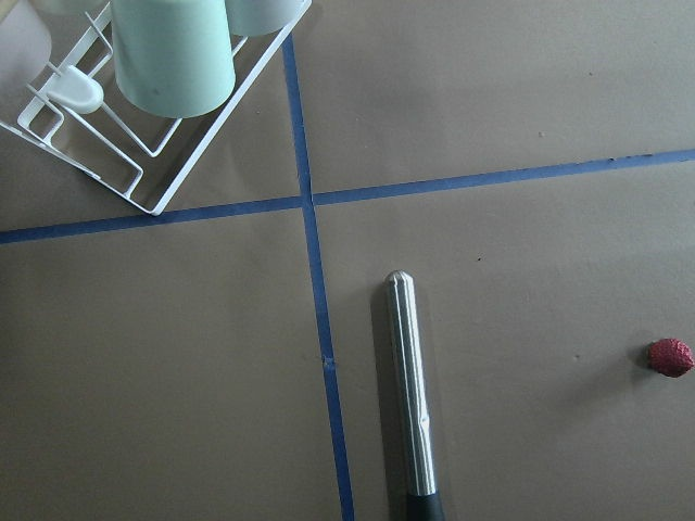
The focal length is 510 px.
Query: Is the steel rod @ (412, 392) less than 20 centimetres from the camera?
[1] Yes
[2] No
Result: [2] No
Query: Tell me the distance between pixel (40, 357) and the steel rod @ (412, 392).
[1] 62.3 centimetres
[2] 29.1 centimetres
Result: [2] 29.1 centimetres
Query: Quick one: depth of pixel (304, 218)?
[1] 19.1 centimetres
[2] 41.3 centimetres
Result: [2] 41.3 centimetres
